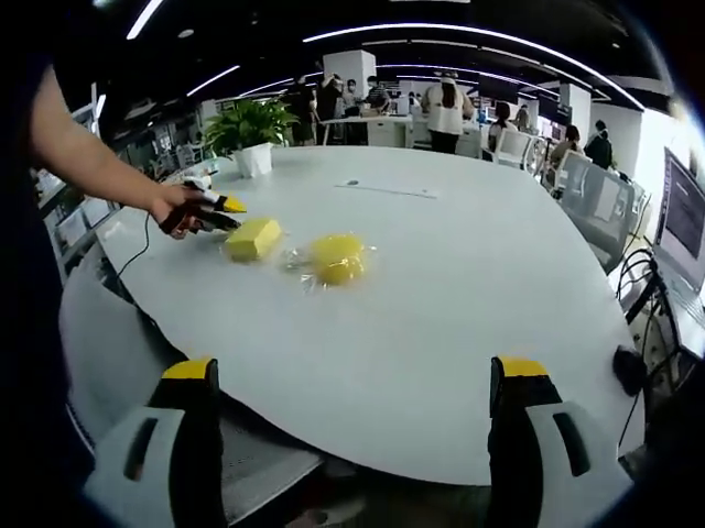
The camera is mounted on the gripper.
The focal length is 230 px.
Of the point at (x=193, y=355) and the point at (x=177, y=157), the one farther from the camera is the point at (x=177, y=157).
From the viewpoint of this photo, the point at (x=520, y=153) is one hundred seventy-five centimetres away.
The camera is separated from the point at (x=165, y=275) by thirty-seven centimetres.
The point at (x=447, y=241) sits forty centimetres from the camera.
Straight-line distance, the point at (x=193, y=355) to the point at (x=165, y=275): twenty-five centimetres.
From the look of it, the point at (x=260, y=240) is thirty-eight centimetres from the camera.
From where the picture was taken, the point at (x=350, y=66) is about four hundred seven centimetres away.
